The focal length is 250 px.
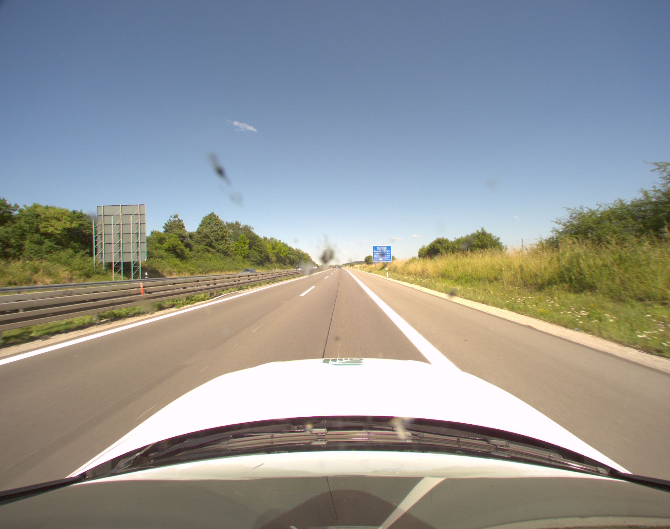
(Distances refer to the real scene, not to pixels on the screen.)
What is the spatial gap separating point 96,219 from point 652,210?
41084 mm

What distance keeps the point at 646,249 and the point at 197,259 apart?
52600 mm

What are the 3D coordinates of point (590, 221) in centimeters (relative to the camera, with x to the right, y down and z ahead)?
(1038, -170, 1037)

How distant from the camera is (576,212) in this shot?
1229 cm

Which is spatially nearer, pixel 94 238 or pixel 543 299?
pixel 543 299

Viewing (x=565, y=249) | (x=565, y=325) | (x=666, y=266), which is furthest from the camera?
(x=565, y=249)

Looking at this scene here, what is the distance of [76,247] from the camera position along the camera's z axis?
25961 millimetres

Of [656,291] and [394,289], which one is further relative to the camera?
[394,289]

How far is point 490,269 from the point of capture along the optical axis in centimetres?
1340

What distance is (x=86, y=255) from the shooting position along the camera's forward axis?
26763mm

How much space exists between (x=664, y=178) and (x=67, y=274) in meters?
37.1

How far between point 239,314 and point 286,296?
14.6 ft

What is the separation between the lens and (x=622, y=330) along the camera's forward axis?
17.0ft

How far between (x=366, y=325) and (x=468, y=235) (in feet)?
61.7

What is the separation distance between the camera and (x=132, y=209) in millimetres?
26647

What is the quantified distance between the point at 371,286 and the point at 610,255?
1129 cm

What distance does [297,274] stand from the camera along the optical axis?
129 feet

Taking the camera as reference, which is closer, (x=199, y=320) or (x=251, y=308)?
(x=199, y=320)

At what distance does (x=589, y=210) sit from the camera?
12.0 meters

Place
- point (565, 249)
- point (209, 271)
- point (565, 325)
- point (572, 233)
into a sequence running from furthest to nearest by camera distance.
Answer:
point (209, 271), point (572, 233), point (565, 249), point (565, 325)

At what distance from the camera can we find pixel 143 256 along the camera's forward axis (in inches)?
1046

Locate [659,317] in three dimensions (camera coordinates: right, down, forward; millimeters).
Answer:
(7308, 1240, 5728)

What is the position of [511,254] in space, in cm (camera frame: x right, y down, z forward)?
(831, -42, 1215)
